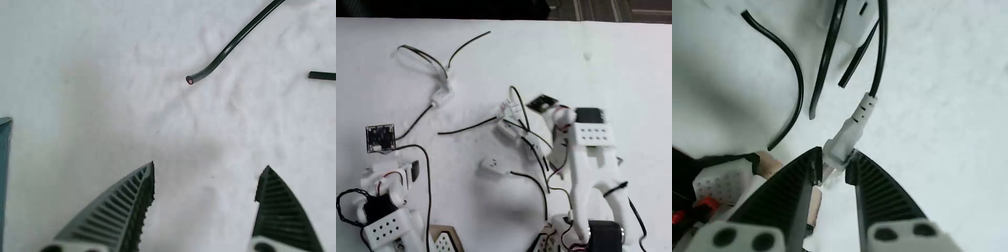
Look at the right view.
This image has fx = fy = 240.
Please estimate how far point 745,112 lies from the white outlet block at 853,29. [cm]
Straight line: 10.7 cm.
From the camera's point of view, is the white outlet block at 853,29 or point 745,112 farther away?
Point 745,112 lies farther out.
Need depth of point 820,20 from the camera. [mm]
135 mm from the camera.
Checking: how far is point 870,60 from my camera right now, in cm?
Roughly 15.7 cm from the viewpoint.
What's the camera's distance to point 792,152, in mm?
Around 203 mm.
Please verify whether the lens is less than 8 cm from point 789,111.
No.
